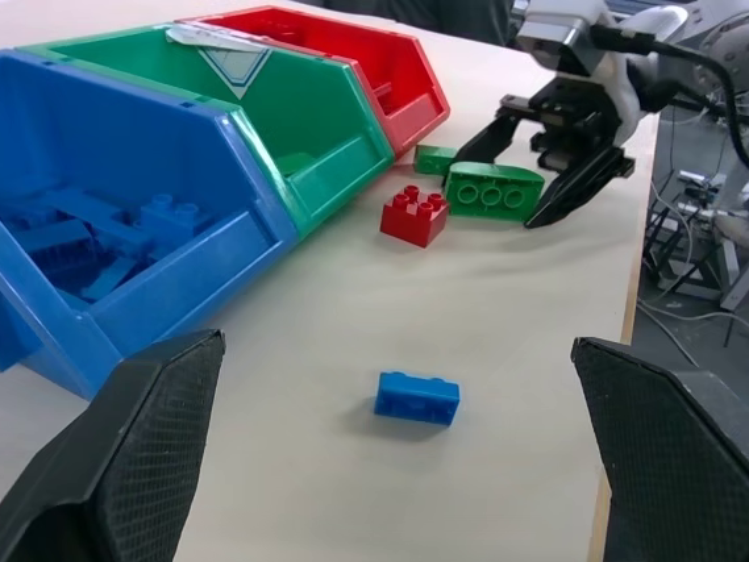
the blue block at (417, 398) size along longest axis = 3.2 centimetres
